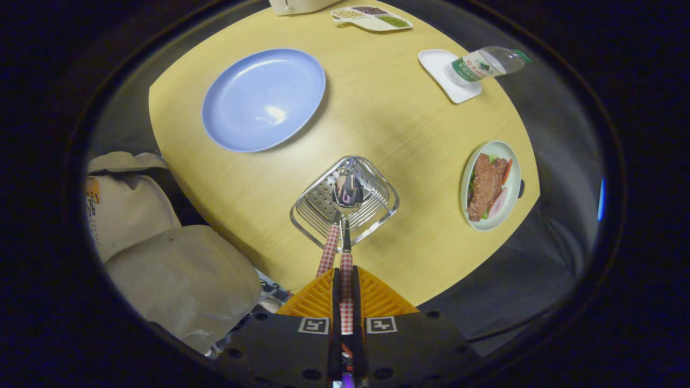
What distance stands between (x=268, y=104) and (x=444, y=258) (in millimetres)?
494

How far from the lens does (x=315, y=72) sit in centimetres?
18.9

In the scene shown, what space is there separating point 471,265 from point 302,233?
443 mm

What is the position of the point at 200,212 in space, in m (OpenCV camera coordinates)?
(-0.311, 0.027, 0.272)

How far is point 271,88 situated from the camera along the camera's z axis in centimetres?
20.3

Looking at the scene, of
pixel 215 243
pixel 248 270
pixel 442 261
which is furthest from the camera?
pixel 442 261

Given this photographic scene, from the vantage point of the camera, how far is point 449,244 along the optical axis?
332 millimetres

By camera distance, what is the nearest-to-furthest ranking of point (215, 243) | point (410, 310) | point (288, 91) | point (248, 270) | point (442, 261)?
1. point (410, 310)
2. point (288, 91)
3. point (215, 243)
4. point (248, 270)
5. point (442, 261)

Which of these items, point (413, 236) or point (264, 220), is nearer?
point (264, 220)

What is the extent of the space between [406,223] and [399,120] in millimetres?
205

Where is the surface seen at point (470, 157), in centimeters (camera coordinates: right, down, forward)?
(23.3, -9.6, 27.0)

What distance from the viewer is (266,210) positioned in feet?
0.92

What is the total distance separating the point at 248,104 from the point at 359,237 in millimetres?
321

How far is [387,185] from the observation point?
0.27 m

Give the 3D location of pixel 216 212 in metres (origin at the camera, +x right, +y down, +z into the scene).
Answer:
(-0.260, 0.025, 0.275)

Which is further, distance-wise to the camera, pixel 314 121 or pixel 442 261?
pixel 442 261

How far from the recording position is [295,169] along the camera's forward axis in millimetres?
261

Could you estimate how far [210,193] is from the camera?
262mm

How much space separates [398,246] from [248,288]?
0.30 m

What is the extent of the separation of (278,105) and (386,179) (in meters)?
0.22

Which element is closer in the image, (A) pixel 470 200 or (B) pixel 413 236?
(A) pixel 470 200

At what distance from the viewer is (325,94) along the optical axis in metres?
0.22

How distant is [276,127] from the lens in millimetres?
230
